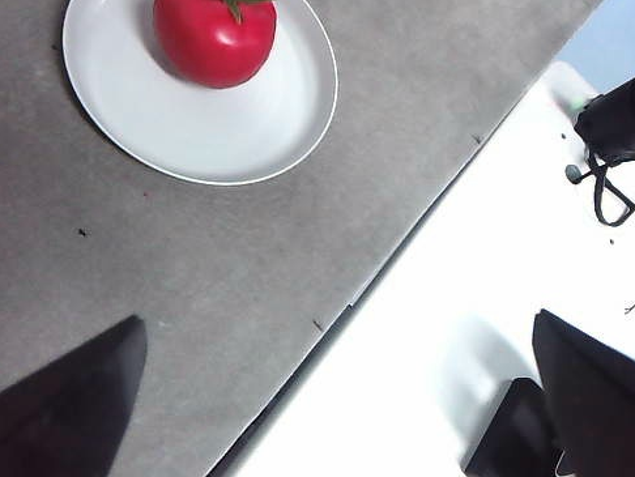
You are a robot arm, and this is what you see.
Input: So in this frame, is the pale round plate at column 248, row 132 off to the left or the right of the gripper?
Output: left
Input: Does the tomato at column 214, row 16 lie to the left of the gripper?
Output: yep
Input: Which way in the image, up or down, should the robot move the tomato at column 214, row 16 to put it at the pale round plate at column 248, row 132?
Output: down
